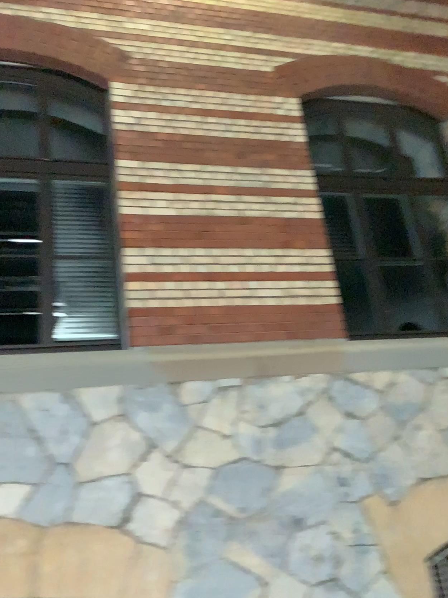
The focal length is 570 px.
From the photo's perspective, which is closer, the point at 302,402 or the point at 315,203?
the point at 302,402

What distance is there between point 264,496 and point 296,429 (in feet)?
1.68

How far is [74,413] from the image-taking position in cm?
366

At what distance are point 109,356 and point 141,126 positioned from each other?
6.76 feet

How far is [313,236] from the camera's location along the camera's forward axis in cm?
475

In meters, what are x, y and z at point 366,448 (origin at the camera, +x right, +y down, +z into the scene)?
(1.01, 1.06, 4.03)

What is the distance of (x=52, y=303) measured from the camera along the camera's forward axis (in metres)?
4.35

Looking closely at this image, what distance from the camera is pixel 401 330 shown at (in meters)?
4.92

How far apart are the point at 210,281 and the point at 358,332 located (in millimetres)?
1346

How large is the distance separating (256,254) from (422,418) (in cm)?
177

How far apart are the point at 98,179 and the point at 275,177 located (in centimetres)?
149

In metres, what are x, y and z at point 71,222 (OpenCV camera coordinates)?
(-1.22, -0.61, 4.62)

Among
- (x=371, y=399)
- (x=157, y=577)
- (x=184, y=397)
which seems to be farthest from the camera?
(x=371, y=399)

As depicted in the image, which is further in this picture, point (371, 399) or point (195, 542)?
point (371, 399)

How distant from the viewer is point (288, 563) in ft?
11.8

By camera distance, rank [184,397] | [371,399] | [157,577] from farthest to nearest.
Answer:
[371,399] > [184,397] > [157,577]

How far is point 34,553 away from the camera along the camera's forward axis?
10.8 feet

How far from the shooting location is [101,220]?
4.71 meters

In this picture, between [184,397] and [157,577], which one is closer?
[157,577]

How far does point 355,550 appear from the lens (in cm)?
372

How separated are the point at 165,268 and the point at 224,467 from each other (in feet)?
5.01

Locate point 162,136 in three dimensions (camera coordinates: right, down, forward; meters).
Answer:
(-0.51, -1.35, 4.82)

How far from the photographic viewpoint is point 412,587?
3698 millimetres
